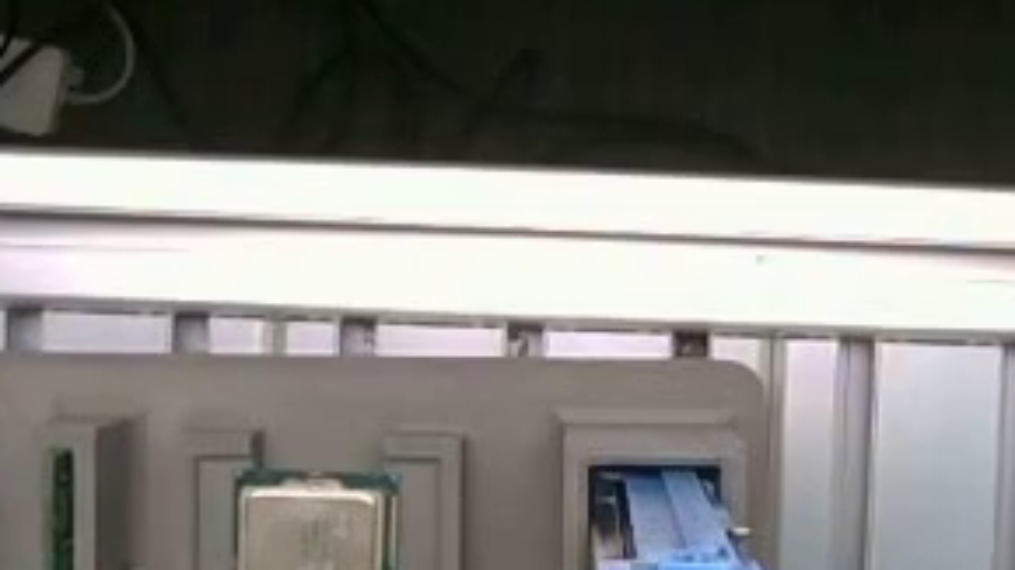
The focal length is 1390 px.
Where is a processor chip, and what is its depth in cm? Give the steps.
Location: (316, 536)
Endpoints: (236, 556), (393, 556)
Apparent span = 393 − 236 = 157 px
Physical span ≈ 3.5 cm
Distance from the camera = focal length × physical span / apparent span = 1390 × 3.5 / 157 = 31.0 cm
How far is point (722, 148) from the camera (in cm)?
114.5
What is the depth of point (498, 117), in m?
1.14
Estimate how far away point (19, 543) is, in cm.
31.7
